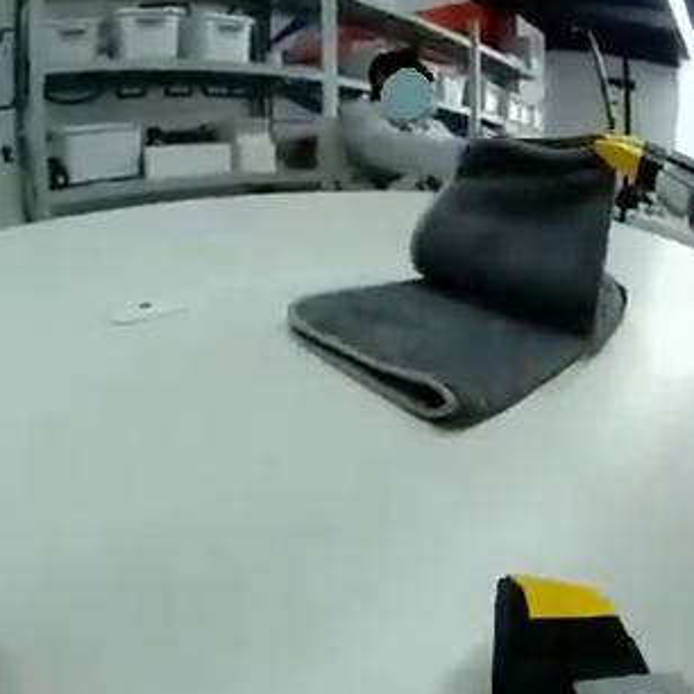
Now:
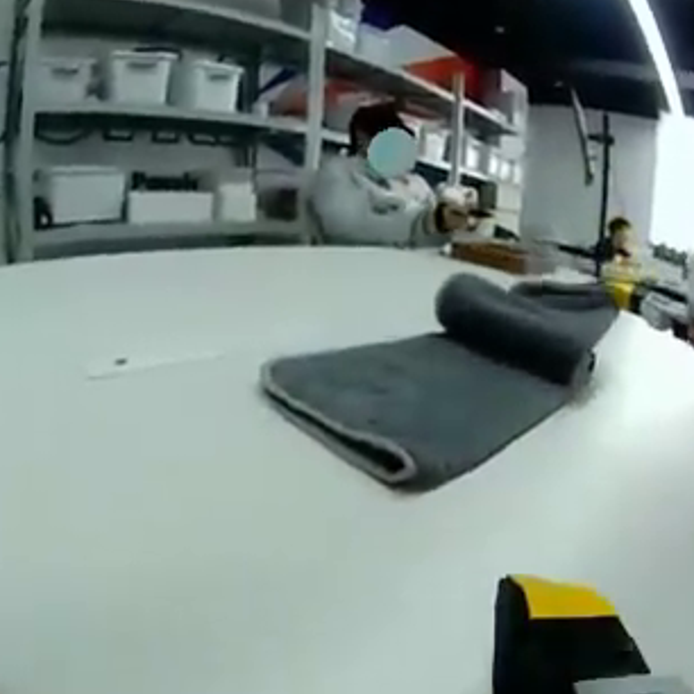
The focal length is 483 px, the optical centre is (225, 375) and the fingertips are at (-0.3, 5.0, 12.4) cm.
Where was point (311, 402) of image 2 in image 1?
[343, 338]
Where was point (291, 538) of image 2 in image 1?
[326, 478]
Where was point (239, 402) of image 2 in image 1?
[266, 341]
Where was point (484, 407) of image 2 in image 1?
[523, 340]
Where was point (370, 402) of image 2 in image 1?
[406, 337]
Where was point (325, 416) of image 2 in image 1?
[358, 351]
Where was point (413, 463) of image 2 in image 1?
[454, 398]
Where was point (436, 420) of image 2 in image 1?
[476, 354]
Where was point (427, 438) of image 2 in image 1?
[466, 372]
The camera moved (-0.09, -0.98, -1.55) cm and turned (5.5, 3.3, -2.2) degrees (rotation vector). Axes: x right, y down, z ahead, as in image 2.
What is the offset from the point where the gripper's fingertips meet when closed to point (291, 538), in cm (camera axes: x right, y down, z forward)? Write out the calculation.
Same point in image 1: (326, 478)
Lens distortion: small
With the camera's turn undone = (326, 478) rotated by (-5.5, -3.3, 2.2) degrees = (295, 530)
Parallax in y = 530 − 538 = -8 px, too small to triangulate
Estimated depth ≈ 20.1 cm
Right of the camera ≈ 2.9 cm
Down from the camera ≈ 7.1 cm
From the fingertips = (right, down, depth) − fingertips = (2.9, 7.1, 20.1) − (-0.3, 5.0, 12.4) = (3.2, 2.1, 7.7) cm
Between the fingers? no
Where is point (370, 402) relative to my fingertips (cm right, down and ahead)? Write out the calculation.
Same point in image 1: (406, 337)
Lens distortion: too large to triangulate
Estimated depth ≈ 30.7 cm
Right of the camera ≈ 9.6 cm
Down from the camera ≈ 1.8 cm
From the fingertips = (right, down, depth) − fingertips = (9.6, 1.8, 30.7) − (-0.3, 5.0, 12.4) = (9.9, -3.2, 18.3) cm
Between the fingers? no
